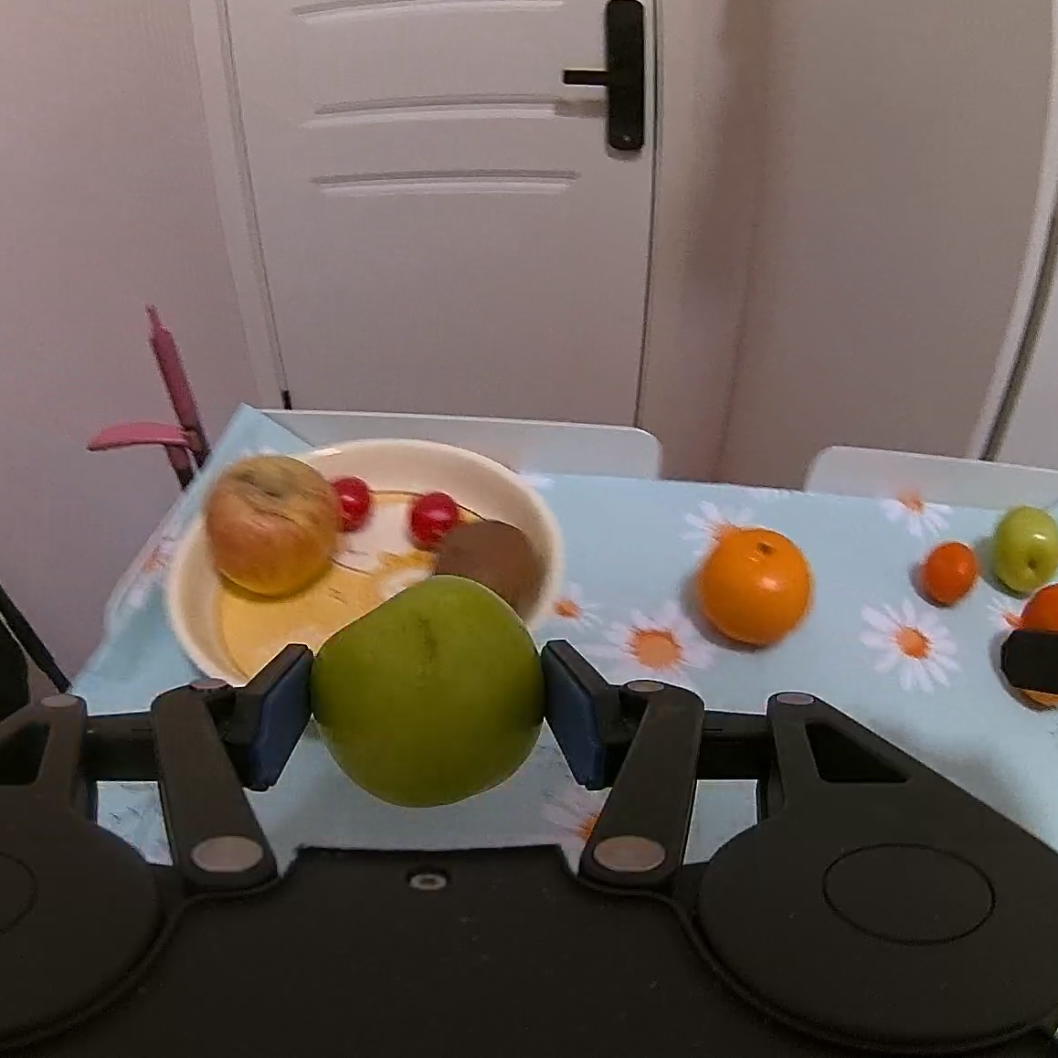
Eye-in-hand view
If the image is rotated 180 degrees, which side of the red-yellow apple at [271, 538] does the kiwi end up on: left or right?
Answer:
Left
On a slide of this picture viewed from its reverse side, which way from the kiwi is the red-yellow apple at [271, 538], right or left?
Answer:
Right
